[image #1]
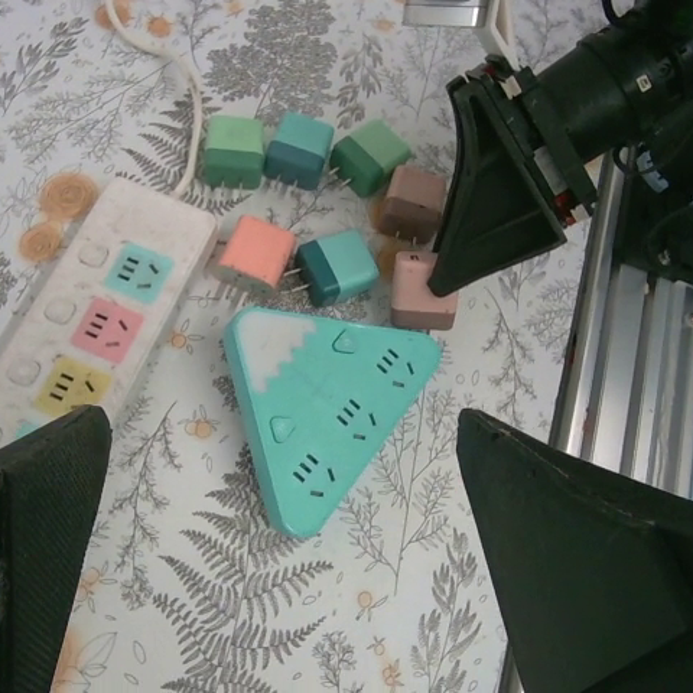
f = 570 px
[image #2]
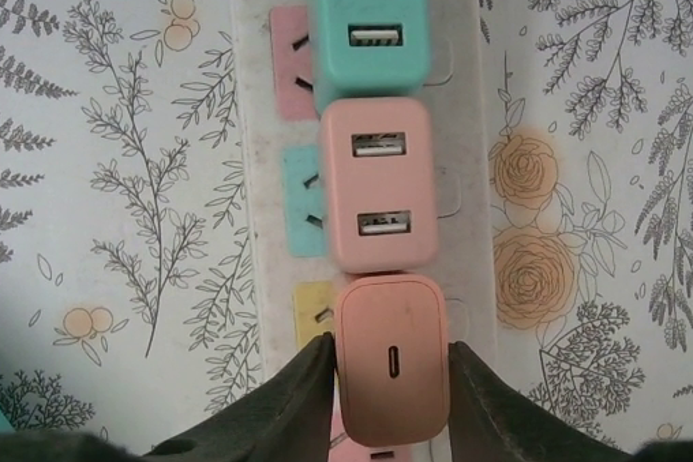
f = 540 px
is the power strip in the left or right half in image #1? left
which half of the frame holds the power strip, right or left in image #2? right
